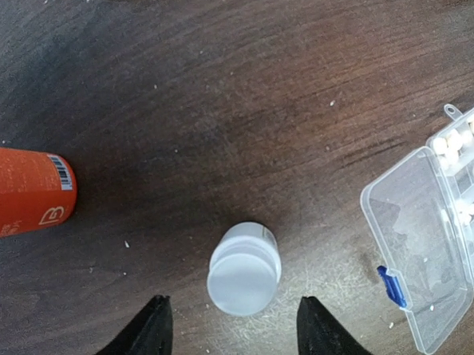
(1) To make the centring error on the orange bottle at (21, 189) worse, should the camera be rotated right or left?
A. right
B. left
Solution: A
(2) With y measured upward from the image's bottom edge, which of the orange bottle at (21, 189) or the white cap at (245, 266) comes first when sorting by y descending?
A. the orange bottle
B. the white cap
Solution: A
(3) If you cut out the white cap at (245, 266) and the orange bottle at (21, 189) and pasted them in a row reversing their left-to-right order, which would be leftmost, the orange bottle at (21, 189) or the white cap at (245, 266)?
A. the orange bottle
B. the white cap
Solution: B
